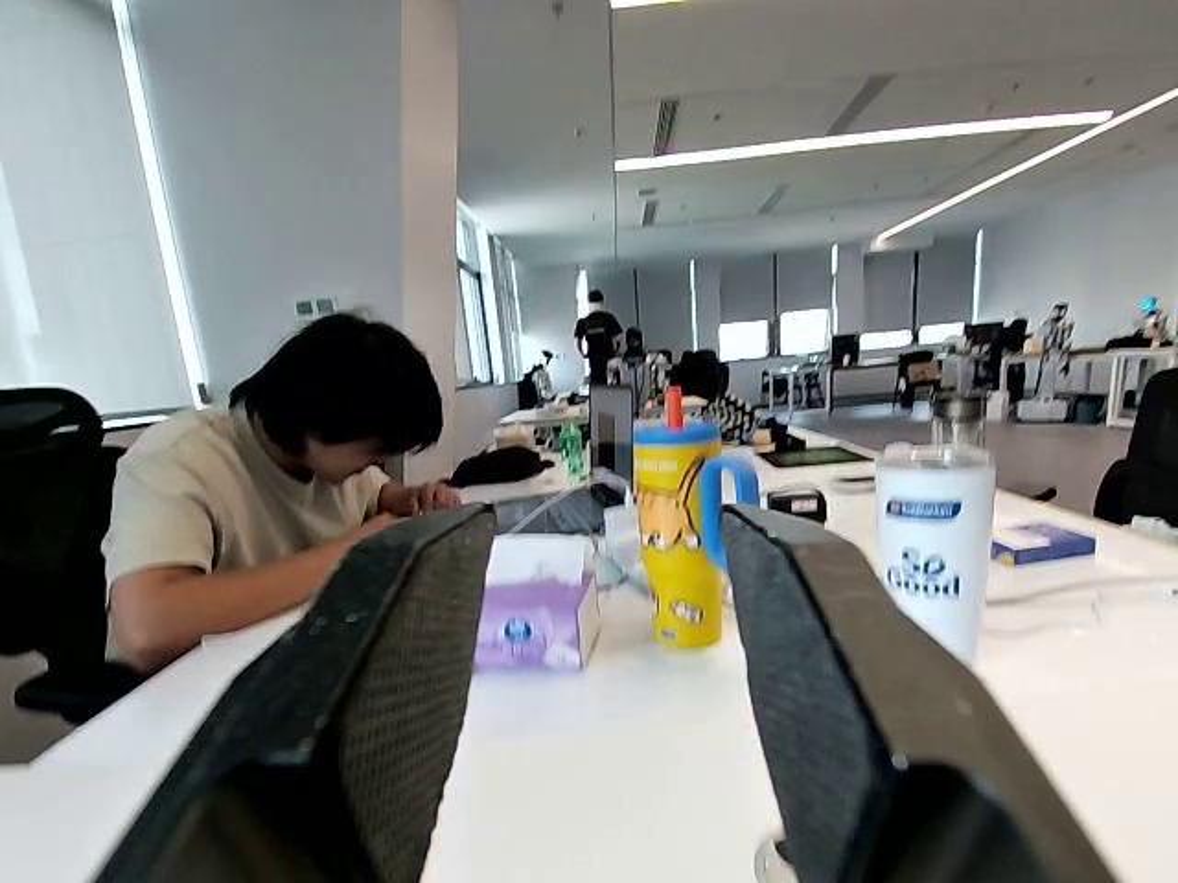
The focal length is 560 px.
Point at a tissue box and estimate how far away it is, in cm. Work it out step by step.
Position in the image: (542, 624)
Edges: (537, 582), (537, 668)
Apparent span = 668 − 582 = 86 px
Actual span ≈ 7.8 cm
Depth = focal length × actual span / apparent span = 560 × 7.8 / 86 = 50.8 cm
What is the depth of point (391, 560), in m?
0.07
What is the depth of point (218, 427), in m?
0.79
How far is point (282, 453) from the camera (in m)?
0.86
